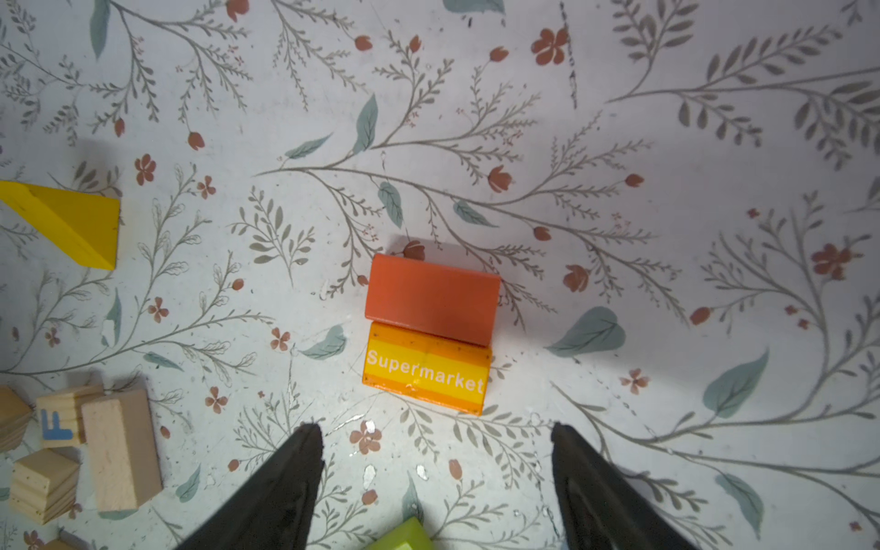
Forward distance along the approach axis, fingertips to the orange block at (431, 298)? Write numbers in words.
six centimetres

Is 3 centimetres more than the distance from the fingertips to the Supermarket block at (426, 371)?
nope

